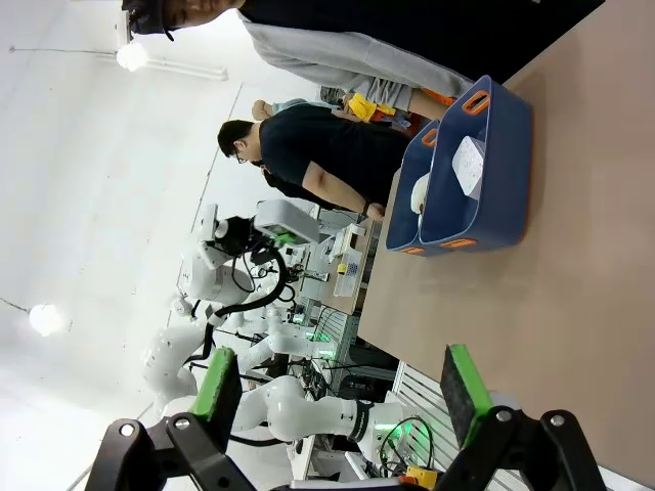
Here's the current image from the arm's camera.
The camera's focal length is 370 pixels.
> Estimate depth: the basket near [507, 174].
Roughly 48.8 cm
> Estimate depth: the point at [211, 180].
Roughly 444.7 cm
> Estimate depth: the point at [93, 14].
Roughly 313.1 cm
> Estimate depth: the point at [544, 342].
Roughly 39.7 cm
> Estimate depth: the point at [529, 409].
Roughly 38.1 cm
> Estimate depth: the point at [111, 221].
Roughly 402.0 cm
